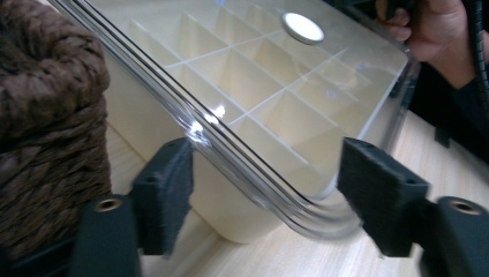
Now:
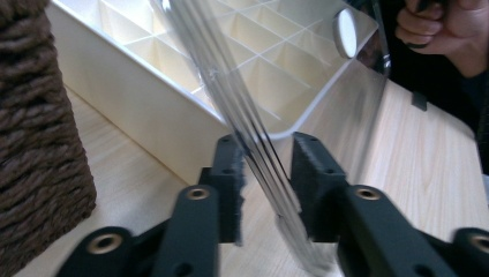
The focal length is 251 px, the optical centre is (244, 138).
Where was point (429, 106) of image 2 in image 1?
[451, 143]
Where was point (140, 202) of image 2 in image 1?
hidden
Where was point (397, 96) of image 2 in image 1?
[418, 130]
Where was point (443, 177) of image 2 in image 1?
hidden
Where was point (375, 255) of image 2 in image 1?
on the gripper
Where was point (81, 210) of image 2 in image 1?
hidden
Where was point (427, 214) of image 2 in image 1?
hidden
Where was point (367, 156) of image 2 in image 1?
hidden
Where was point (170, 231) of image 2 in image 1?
on the gripper
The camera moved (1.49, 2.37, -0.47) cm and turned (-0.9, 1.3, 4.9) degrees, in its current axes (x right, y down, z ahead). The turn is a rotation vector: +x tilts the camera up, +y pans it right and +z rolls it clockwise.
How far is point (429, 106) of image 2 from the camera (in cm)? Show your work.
Same point in image 1: (451, 143)
Lens distortion: small
With the camera's turn undone = (451, 143) rotated by (0.9, -1.3, -4.9) degrees = (441, 122)
Shift in y = 122 - 106 = 16 px
Pixels from centre = 122 - 138 = -16 px
Depth = (focal length * move down - pixels from centre * move ahead) / shift = (251 * 2.37 - (-16) * (-0.47)) / 16 = (594.87 - 7.52) / 16 = 587.35 / 16 = 36.7 cm
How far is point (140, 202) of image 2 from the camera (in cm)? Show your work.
Same point in image 1: hidden, so can't triangulate
Estimated depth: about 15.4 cm
